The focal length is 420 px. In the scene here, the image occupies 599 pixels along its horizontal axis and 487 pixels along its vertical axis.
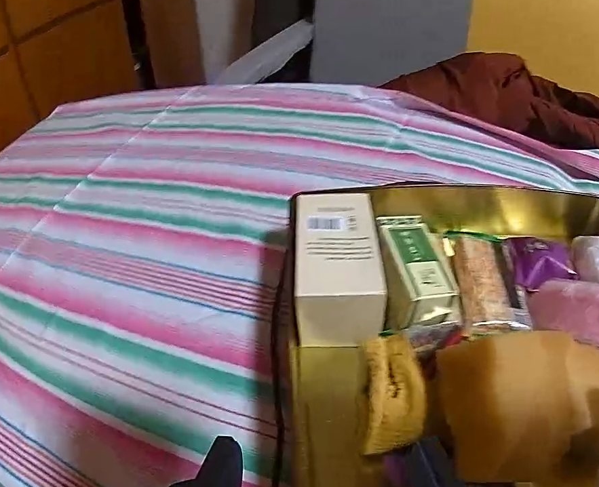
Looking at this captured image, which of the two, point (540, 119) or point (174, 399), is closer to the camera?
point (174, 399)

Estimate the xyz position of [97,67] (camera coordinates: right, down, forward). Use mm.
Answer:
(-510, -475, 916)

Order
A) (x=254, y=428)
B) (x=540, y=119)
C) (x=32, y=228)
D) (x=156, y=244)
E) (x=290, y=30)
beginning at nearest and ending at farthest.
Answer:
1. (x=254, y=428)
2. (x=156, y=244)
3. (x=32, y=228)
4. (x=540, y=119)
5. (x=290, y=30)

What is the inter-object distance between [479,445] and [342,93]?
492mm

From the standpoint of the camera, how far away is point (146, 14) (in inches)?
40.09

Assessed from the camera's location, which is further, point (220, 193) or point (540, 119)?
point (540, 119)

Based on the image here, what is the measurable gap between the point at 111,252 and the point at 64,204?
0.133 m

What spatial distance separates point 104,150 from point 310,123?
0.872 ft

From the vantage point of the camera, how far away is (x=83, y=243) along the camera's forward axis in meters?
0.361

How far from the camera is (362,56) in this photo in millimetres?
965

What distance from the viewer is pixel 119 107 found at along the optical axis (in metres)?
0.611

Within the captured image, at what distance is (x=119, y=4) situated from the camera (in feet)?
3.017

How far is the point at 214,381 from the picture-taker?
0.244 meters

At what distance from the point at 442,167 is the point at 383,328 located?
230 millimetres

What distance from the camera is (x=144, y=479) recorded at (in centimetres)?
19.6

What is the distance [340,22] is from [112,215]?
2.656ft

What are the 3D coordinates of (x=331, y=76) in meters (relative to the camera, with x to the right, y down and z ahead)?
(0.075, -0.437, 1.019)

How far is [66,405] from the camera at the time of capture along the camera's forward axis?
0.233 m

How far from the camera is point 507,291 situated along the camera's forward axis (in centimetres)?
25.3

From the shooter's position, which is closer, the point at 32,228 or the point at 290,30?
the point at 32,228

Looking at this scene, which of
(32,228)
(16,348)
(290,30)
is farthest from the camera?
(290,30)

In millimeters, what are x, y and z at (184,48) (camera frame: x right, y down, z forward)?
(-384, -674, 1269)

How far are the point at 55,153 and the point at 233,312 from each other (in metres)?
0.435
